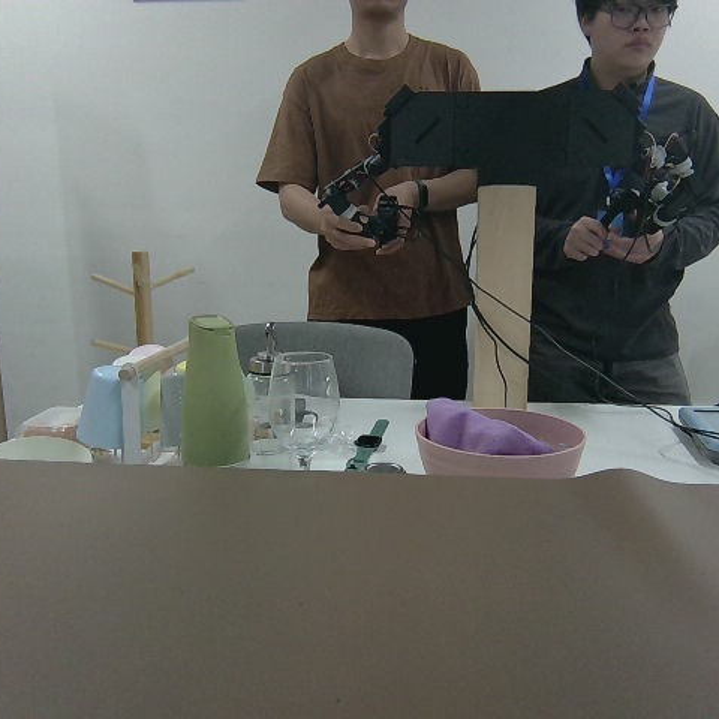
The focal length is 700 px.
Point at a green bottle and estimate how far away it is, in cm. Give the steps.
Position in the image: (213, 403)
Edge pixels: (184, 390), (244, 390)
Apparent size = 244 − 184 = 60 px
Actual size ≈ 6.0 cm
Depth = focal length × actual size ÷ apparent size = 700 × 6.0 ÷ 60 = 70.0 cm
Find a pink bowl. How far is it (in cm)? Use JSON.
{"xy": [442, 460], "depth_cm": 75.0}
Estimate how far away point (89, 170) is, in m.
2.485
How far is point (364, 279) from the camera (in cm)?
158.7
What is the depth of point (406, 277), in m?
1.589
